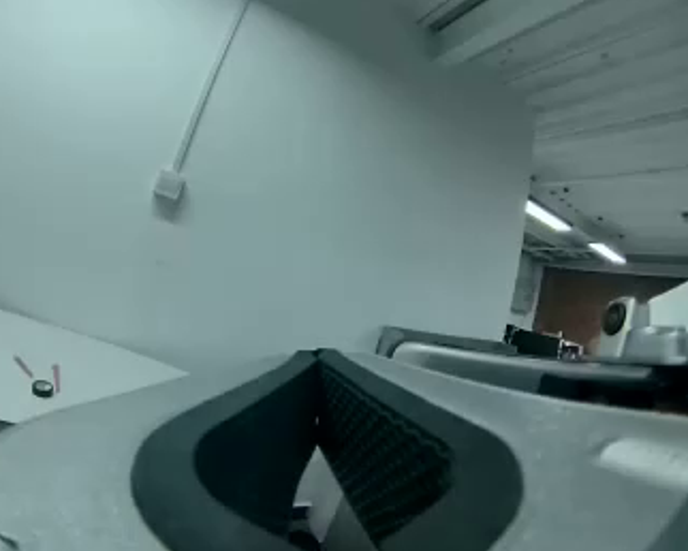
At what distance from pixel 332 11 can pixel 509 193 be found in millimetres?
1503

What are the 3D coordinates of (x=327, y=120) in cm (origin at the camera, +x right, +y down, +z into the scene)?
(-6.3, -64.5, 123.9)

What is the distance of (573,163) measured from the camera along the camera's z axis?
260.2cm

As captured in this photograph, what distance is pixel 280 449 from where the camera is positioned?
3.72 inches

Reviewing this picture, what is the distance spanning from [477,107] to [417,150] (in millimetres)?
608

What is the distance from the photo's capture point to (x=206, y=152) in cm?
103.3

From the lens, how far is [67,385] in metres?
0.66

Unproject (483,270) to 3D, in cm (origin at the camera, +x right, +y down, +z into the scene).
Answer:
(81.3, -1.0, 183.7)

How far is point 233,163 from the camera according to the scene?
1088 millimetres

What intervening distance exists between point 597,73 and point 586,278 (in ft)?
15.44

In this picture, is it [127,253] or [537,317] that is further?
[537,317]

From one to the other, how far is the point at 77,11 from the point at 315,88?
100.5 centimetres

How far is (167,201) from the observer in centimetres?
100.3

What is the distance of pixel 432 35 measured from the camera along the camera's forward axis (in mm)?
1460

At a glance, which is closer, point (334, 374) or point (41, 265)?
point (334, 374)

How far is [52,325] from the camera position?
0.88 m

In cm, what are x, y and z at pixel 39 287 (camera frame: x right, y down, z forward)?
(-100.4, 9.9, 84.2)

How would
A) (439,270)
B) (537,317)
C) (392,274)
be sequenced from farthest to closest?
(537,317) > (439,270) > (392,274)

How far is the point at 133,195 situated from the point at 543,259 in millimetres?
5785

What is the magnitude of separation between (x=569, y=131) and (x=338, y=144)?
82.60 inches

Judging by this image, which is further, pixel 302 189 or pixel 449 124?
pixel 449 124

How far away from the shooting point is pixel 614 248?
4.19 m

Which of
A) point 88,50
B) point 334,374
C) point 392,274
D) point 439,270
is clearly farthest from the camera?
point 439,270
